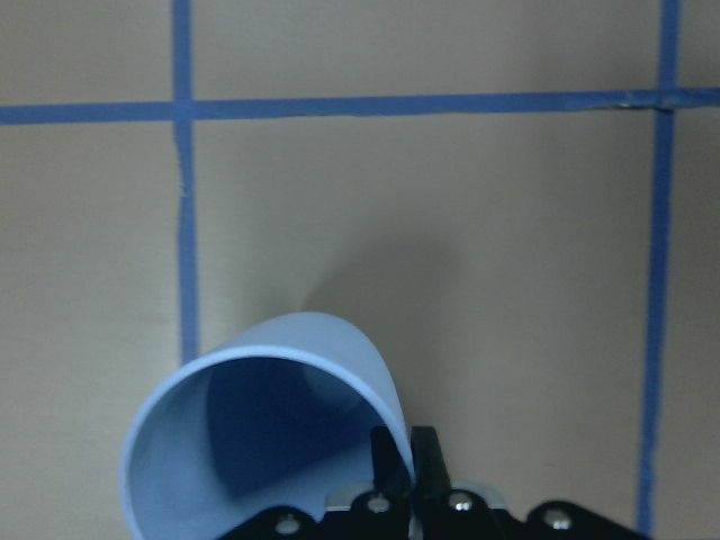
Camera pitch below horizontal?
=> Approx. 86 degrees.
